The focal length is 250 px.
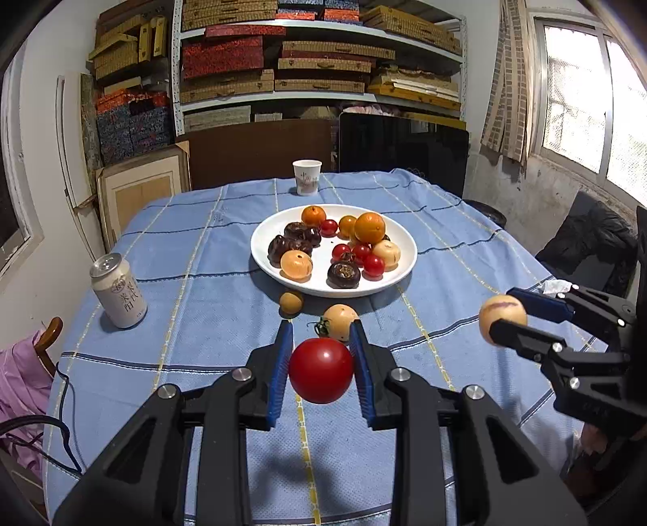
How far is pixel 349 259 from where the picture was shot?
343 mm

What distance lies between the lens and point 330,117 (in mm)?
1299

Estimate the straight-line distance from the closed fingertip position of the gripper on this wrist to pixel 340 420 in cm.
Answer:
12.3

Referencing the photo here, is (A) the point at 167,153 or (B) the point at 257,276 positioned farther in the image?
(A) the point at 167,153

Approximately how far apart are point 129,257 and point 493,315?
1.783 feet

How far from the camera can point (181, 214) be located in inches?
21.05

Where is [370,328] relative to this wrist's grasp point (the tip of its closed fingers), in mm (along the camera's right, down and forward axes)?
(60, 38, 153)

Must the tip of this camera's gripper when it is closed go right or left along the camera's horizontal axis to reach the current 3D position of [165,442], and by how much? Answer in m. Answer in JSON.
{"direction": "left", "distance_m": 0.041}

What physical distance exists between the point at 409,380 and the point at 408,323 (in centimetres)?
23.2

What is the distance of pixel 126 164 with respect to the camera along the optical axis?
1.024m

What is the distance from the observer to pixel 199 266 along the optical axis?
37.2 cm

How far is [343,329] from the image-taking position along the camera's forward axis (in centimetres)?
25.1

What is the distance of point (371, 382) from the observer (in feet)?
0.251

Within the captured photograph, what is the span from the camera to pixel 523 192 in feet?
3.748

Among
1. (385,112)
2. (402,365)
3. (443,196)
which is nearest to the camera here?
(402,365)

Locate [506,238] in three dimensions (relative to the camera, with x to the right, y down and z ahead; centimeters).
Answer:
(40.2, -6.1, 42.5)

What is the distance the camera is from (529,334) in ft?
0.344

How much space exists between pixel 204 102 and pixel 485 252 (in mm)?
1442

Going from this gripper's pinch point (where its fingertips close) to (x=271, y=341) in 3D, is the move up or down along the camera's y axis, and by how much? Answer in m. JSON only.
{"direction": "down", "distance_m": 0.049}

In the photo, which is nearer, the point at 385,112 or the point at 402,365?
the point at 402,365

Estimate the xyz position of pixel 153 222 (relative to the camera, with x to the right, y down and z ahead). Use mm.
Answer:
(-401, -106, 497)

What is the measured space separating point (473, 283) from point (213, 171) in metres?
1.342

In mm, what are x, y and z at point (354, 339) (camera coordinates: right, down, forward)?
(15, 32, 105)

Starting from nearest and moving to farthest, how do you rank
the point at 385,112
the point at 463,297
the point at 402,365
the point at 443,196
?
the point at 402,365 → the point at 463,297 → the point at 443,196 → the point at 385,112

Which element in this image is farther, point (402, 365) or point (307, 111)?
point (307, 111)

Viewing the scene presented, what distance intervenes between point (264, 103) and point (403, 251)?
1.307m

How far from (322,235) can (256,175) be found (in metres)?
1.053
